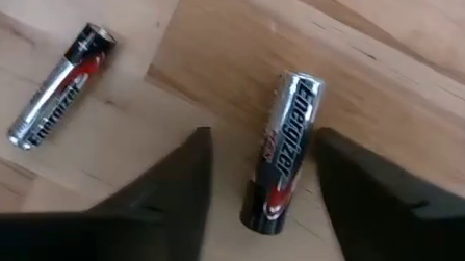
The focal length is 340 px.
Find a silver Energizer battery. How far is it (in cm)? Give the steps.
Location: (80, 62)
Endpoints: (19, 145), (105, 30)
Size in the image = sqrt((105 - 19)^2 + (145 - 30)^2) = 144 px
Physical size ≈ 4.4 cm
Distance = focal length * physical size / size in the image = 340 * 4.4 / 144 = 10.4 cm
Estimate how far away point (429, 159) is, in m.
0.11
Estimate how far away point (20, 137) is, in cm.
10.1
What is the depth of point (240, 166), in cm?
10.7
